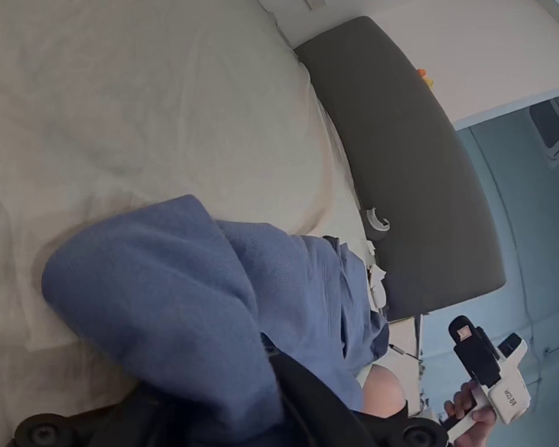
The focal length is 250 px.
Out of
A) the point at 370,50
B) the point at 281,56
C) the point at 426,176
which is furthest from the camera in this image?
the point at 370,50

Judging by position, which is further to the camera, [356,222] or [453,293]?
[453,293]

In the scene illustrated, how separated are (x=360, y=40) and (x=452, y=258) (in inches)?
43.61

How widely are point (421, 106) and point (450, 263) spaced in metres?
0.623

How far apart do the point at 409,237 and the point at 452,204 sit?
0.678 feet

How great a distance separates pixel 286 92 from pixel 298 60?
0.689m

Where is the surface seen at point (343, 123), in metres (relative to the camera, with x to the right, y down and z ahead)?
(0.293, -0.438, 1.055)

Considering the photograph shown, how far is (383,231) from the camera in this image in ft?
2.472

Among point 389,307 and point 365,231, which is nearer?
point 365,231

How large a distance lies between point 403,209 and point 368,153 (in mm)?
269

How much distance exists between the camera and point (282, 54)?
0.627 meters

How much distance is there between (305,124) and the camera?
1.585 feet

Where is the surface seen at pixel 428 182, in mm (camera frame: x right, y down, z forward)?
(567, -152, 851)

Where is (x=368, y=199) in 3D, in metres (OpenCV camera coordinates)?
(0.350, -0.092, 0.958)

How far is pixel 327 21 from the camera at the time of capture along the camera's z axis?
44.56 inches

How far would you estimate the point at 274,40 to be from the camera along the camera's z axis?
63.7 centimetres

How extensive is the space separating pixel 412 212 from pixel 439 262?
208 millimetres

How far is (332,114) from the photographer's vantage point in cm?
108.4

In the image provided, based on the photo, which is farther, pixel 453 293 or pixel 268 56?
pixel 453 293

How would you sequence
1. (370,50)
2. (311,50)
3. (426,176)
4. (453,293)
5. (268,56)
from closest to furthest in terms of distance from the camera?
(268,56) → (453,293) → (426,176) → (370,50) → (311,50)

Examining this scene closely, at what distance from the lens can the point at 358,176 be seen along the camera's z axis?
0.991 metres

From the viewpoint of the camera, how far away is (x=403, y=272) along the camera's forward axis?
850 mm

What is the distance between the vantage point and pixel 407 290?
2.738ft
